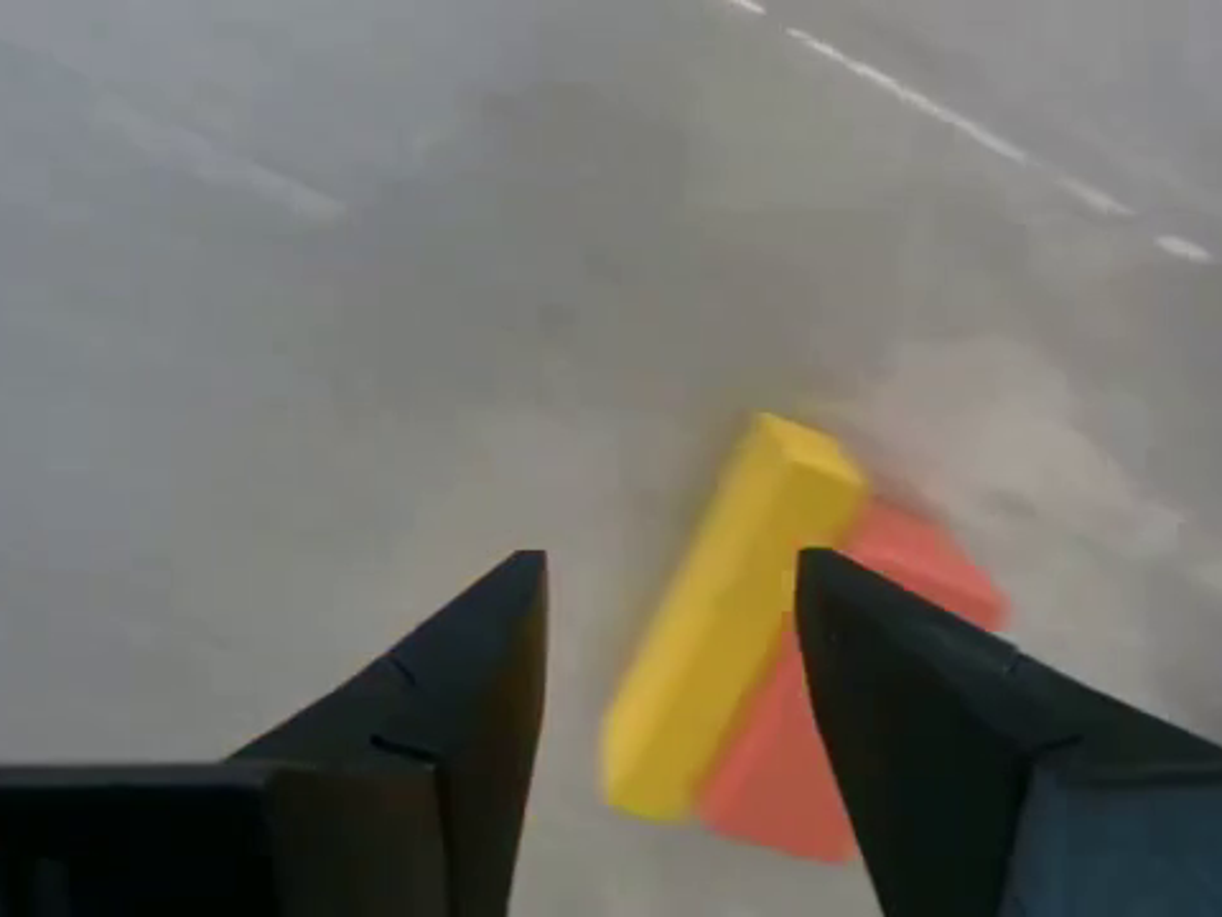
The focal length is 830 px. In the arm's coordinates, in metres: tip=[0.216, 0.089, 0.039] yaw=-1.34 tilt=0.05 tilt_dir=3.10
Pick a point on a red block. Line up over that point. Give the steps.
Red block: pixel (767, 803)
Going straight down, the gripper lands at: (675, 458)
Error right in the picture: about 0.016 m
Error up in the picture: about -0.052 m
Picture right, in the arm's axes = (cos(yaw), sin(yaw)) = (cos(-1.34), sin(-1.34)) = (0.229, -0.973)
Picture up, in the arm's axes = (-sin(yaw), cos(yaw)) = (0.973, 0.229)
Move = error right * picture right + error up * picture up = 0.016 * (0.229, -0.973) + (-0.052) * (0.973, 0.229) = (-0.047, -0.027) m
Goal = tip + move = (0.216, 0.089) + (-0.047, -0.027) = (0.169, 0.062) m
Length of the move = sqrt((-0.047)^2 + (-0.027)^2) = 0.054 m
Already lined up (within 0.02 m)? 0.054 >= 0.02, so no
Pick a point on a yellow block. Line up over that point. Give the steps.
Yellow block: pixel (790, 495)
Going straight down, the gripper lands at: (675, 458)
Error right in the picture: about 0.015 m
Error up in the picture: about 0.005 m, after correcting for the viewing angle (in raw pixels, the point is below the landing spot)
Picture right, in the arm's axes = (cos(yaw), sin(yaw)) = (cos(-1.34), sin(-1.34)) = (0.229, -0.973)
Picture up, in the arm's axes = (-sin(yaw), cos(yaw)) = (0.973, 0.229)
Move = error right * picture right + error up * picture up = 0.015 * (0.229, -0.973) + 0.005 * (0.973, 0.229) = (0.008, -0.013) m
Goal = tip + move = (0.216, 0.089) + (0.008, -0.013) = (0.224, 0.076) m
Length of the move = sqrt(0.008^2 + (-0.013)^2) = 0.015 m
Already lined up (within 0.02 m)? 0.015 < 0.02, so yes
